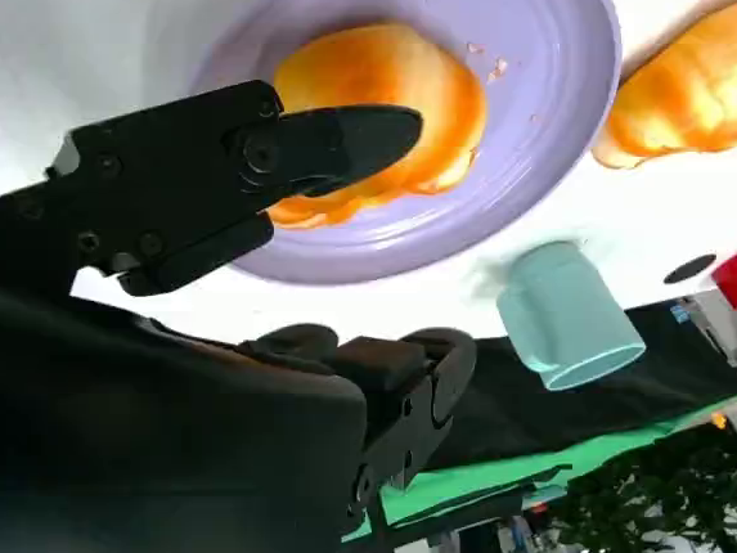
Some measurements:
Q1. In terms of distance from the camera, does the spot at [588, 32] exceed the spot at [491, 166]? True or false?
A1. false

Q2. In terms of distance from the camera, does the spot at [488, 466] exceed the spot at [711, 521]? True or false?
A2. false

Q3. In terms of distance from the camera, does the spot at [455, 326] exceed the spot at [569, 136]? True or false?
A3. true

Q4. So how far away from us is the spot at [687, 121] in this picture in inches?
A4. 9 inches

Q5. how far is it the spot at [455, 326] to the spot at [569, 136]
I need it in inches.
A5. 10 inches

